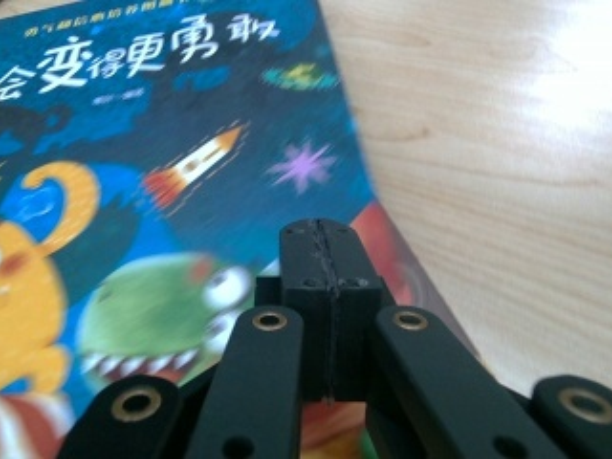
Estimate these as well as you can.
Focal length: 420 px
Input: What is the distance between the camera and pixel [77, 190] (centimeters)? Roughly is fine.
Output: ~15 cm
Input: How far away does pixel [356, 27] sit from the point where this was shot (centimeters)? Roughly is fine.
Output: ~23 cm
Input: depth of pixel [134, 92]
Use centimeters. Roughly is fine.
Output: ~18 cm
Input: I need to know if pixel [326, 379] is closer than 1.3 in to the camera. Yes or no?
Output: no
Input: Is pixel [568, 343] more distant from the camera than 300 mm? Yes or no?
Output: no
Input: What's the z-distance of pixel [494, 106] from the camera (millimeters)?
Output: ~189 mm
